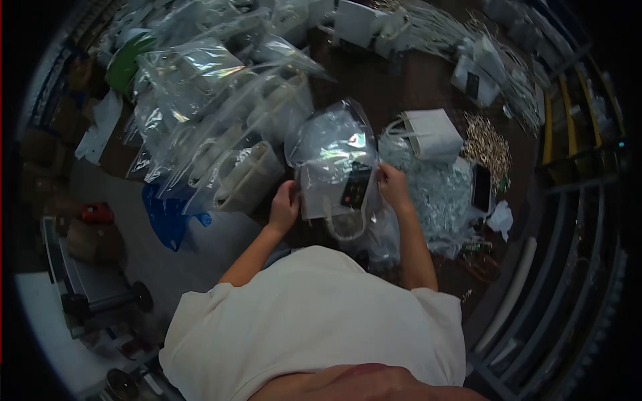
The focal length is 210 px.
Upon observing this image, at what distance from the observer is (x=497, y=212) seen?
527 millimetres

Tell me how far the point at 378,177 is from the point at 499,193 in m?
0.53

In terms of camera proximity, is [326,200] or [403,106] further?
[403,106]

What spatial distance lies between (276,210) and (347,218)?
0.19m

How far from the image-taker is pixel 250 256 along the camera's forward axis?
1.392 feet

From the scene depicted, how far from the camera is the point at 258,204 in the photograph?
0.60m

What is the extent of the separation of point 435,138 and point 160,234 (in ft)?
5.38

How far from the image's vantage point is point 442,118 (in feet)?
1.62

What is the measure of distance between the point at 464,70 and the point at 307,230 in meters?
0.81

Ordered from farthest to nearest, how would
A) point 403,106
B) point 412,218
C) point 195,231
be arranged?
point 195,231 → point 403,106 → point 412,218

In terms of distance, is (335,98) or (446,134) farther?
(335,98)

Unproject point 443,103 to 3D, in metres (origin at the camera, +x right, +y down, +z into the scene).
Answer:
(0.461, -0.366, 0.607)

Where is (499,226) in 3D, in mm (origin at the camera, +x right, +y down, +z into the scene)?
(633, 89, 513)

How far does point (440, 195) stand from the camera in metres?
0.54

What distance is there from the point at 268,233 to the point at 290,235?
0.602 ft

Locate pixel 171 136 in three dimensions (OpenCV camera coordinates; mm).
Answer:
(-385, -168, 410)

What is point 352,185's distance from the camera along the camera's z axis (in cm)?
48.4

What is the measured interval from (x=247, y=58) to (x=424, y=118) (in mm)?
558

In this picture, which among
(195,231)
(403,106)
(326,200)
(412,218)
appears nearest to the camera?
(412,218)

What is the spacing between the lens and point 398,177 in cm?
45.1

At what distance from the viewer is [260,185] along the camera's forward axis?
0.54 m

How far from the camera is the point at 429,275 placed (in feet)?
1.19

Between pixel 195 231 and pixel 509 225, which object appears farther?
pixel 195 231
